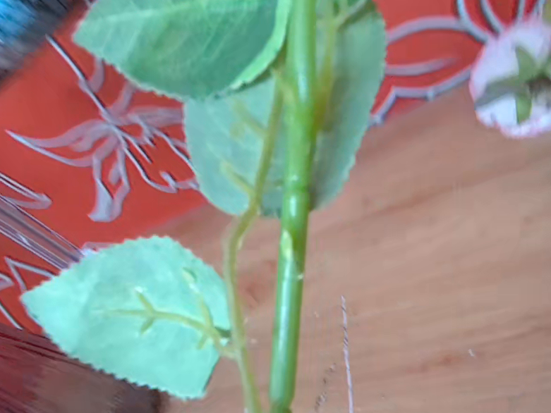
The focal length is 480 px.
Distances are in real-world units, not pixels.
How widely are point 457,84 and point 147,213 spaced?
0.47 m

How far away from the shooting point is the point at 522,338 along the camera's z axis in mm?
289

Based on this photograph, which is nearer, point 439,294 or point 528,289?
point 528,289

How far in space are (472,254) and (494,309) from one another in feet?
0.16

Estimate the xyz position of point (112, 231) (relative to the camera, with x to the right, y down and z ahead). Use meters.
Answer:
(-0.270, 0.043, 0.785)

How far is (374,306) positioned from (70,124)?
467mm

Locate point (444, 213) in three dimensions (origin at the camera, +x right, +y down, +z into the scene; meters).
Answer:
(0.137, 0.007, 0.388)

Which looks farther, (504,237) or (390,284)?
(390,284)

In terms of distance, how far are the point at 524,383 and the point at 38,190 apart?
0.71 metres

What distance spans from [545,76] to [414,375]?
0.23 meters

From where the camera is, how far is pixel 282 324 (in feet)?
0.26

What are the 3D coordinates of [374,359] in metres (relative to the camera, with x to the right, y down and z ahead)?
(0.075, 0.109, 0.345)

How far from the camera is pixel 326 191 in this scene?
87mm

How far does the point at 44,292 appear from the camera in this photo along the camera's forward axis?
0.09m

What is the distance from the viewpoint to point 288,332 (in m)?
0.08

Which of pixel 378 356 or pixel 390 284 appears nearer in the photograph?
pixel 378 356

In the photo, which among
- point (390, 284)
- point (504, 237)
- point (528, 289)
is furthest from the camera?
point (390, 284)

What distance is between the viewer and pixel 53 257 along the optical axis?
822 millimetres

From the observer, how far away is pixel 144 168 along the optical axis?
26.23 inches

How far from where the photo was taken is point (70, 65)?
571 millimetres

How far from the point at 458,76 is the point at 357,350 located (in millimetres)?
289

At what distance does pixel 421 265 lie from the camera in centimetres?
37.0

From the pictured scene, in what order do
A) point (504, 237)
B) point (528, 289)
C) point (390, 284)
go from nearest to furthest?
point (528, 289)
point (504, 237)
point (390, 284)
